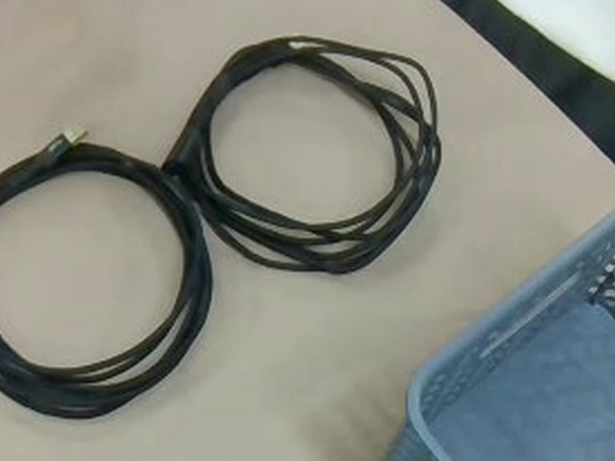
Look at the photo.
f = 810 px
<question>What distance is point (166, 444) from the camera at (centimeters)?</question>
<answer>42.0 cm</answer>
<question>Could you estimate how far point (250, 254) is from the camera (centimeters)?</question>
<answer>48.7 cm</answer>
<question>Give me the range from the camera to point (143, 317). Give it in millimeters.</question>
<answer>458 mm</answer>
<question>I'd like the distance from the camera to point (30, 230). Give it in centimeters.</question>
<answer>47.6 cm</answer>
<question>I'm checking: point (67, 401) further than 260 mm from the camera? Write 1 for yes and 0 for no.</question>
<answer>1</answer>
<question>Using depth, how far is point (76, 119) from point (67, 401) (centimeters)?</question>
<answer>20.3 cm</answer>
